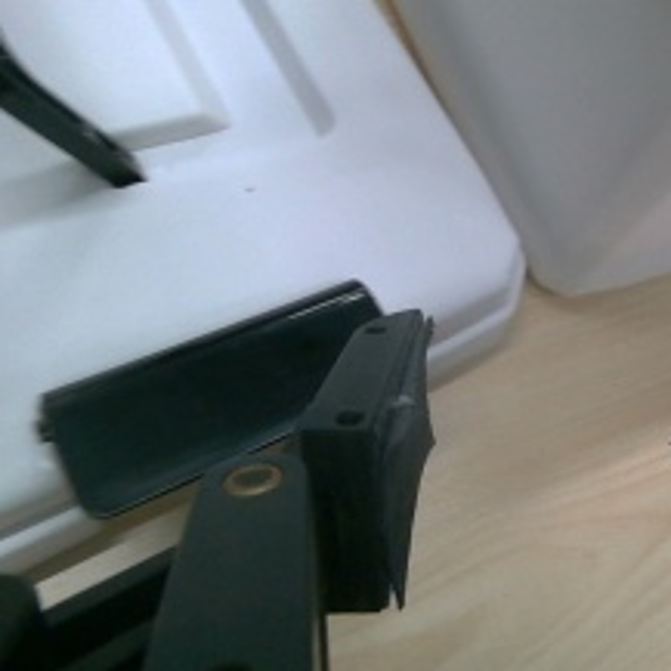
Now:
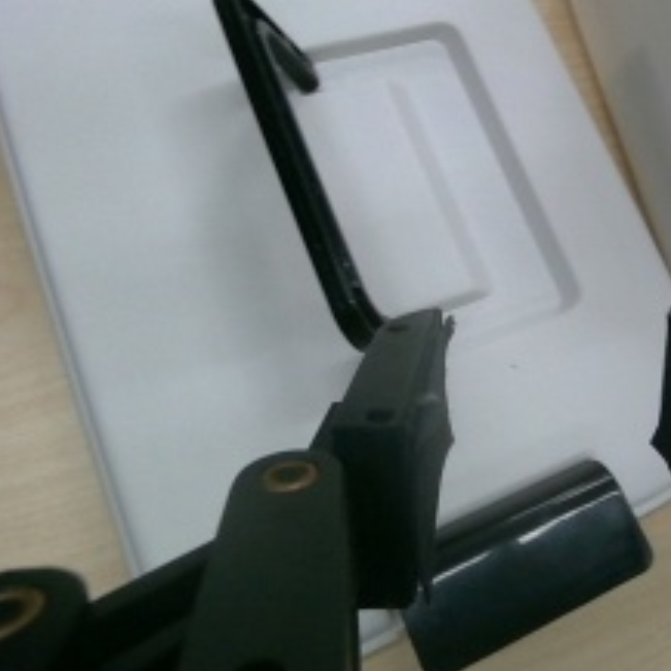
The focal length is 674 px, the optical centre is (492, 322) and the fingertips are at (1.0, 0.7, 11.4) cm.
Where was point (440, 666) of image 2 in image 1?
[104, 499]
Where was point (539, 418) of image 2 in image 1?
[282, 243]
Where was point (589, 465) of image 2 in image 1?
[343, 286]
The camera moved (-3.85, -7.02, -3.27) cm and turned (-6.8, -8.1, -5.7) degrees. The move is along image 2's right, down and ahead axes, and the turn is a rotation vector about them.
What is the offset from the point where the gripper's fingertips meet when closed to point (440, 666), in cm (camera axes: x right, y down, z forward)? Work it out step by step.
Match in image 1: (104, 499)
Lens distortion: small
With the camera's turn undone = (104, 499) rotated by (6.8, 8.1, 5.7) degrees = (218, 376)
Shift in y = 376 - 666 = -290 px
Pixels from centre = 376 - 322 = 54 px
Depth = (focal length × move down - pixels from centre × move ahead) / shift = (674 × (-7.02) - 54 × (-3.27)) / (-290) = (-4731.48 - (-176.58)) / (-290) = -4554.9 / (-290) = 15.7 cm
Right of the camera = (x - centre x) × depth / focal length = (440 - 492) × 15.7 / 674 = -1.2 cm
Down from the camera = (y - centre y) × depth / focal length = (666 - 322) × 15.7 / 674 = 8.0 cm
From the fingertips = (right, down, depth) - fingertips = (-1.2, 8.0, 15.7) - (1.0, 0.7, 11.4) = (-2.2, 7.3, 4.3) cm
Would the fingertips close on that exact spot? no
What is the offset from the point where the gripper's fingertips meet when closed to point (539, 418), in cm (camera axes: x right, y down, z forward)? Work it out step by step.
Match in image 1: (282, 243)
Lens distortion: small
With the camera's turn undone = (282, 243) rotated by (6.8, 8.1, 5.7) degrees = (392, 149)
Shift in y = 149 - 418 = -269 px
Pixels from centre = 149 - 322 = -173 px
Depth = (focal length × move down - pixels from centre × move ahead) / shift = (674 × (-7.02) - (-173) × (-3.27)) / (-269) = (-4731.48 - 565.71) / (-269) = -5297.19 / (-269) = 19.7 cm
Right of the camera = (x - centre x) × depth / focal length = (539 - 492) × 19.7 / 674 = 1.4 cm
Down from the camera = (y - centre y) × depth / focal length = (418 - 322) × 19.7 / 674 = 2.8 cm
From the fingertips = (right, down, depth) - fingertips = (1.4, 2.8, 19.7) - (1.0, 0.7, 11.4) = (0.4, 2.1, 8.3) cm
Would the fingertips close on that exact spot? no
